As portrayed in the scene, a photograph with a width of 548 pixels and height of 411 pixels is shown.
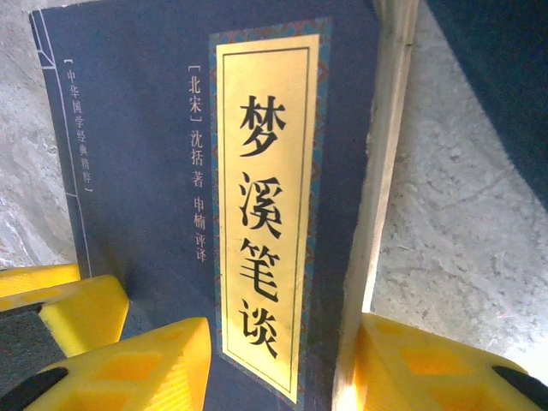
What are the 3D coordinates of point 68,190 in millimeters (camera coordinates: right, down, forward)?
(-92, -7, 148)

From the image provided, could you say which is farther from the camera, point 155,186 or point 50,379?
point 155,186

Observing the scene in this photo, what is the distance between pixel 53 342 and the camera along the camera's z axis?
9.8cm

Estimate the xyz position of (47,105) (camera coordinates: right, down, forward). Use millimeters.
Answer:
(-98, -43, 142)

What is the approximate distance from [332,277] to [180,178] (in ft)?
0.187

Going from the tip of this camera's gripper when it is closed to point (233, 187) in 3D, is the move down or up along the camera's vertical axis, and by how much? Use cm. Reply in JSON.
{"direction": "up", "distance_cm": 4.1}

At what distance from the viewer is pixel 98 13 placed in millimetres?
108

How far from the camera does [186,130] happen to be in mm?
101

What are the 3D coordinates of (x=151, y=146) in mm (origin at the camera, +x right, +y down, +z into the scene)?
(-41, -20, 111)

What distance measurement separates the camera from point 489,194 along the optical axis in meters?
0.077

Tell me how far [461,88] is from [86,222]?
0.147 m

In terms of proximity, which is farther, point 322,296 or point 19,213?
point 19,213

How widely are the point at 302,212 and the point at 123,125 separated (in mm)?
73

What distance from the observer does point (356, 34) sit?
70mm

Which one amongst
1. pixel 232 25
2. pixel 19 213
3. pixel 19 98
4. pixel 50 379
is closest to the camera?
pixel 50 379

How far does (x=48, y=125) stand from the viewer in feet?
0.480

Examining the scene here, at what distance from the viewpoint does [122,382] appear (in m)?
0.060

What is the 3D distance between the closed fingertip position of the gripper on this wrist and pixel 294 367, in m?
0.013

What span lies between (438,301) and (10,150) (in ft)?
0.656

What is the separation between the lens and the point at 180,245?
11.6 centimetres

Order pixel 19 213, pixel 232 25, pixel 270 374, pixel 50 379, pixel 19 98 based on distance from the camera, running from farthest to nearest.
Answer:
pixel 19 213
pixel 19 98
pixel 270 374
pixel 232 25
pixel 50 379

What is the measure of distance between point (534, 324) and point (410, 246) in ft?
0.109

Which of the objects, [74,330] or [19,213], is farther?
[19,213]

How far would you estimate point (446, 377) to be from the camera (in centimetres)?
6.0

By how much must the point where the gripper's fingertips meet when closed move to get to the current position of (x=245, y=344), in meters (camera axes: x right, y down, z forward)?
(-0.011, 0.010, 0.015)

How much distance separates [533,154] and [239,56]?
71 mm

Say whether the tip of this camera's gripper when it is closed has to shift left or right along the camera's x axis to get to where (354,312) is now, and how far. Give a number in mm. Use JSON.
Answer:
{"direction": "right", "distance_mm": 20}
